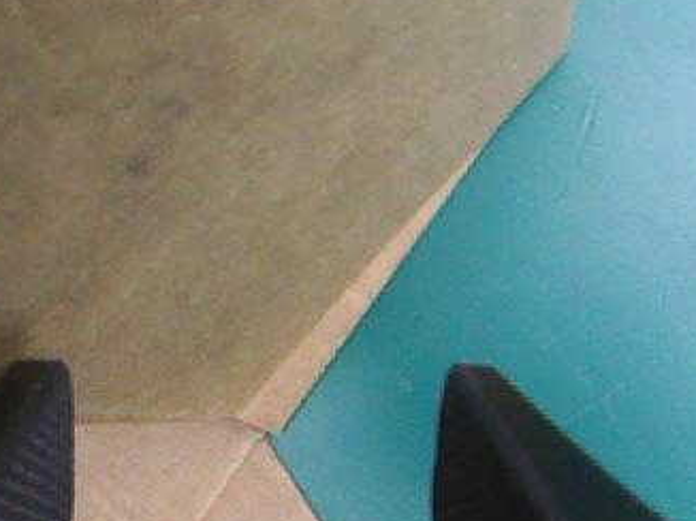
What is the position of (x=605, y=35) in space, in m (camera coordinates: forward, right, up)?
(0.207, 0.049, 0.044)

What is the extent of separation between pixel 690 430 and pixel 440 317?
4.8 cm

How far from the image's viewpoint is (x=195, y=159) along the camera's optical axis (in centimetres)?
12.1

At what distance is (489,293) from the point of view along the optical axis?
0.693ft

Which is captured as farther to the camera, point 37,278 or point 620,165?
point 620,165

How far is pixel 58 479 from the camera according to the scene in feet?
0.370

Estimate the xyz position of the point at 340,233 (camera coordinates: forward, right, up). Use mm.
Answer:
(183, -1, 5)

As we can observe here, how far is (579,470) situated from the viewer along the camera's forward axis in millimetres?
99

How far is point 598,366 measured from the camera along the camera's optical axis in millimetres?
207

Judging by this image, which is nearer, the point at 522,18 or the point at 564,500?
the point at 564,500

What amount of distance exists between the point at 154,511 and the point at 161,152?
13.2 centimetres

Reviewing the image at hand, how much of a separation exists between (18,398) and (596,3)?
145 millimetres

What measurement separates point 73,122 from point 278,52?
0.096ft

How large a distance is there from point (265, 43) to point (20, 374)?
1.75 inches

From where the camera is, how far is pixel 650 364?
0.672 ft

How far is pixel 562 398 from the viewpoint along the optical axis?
208 mm

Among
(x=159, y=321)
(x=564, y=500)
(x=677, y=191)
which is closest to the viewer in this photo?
(x=564, y=500)

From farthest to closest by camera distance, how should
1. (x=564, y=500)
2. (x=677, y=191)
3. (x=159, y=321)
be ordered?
(x=677, y=191)
(x=159, y=321)
(x=564, y=500)

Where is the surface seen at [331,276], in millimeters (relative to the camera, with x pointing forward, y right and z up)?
(198, -3, -3)

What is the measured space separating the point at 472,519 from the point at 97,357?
0.187ft

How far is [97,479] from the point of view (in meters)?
0.230

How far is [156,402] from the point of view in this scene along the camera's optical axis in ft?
0.579
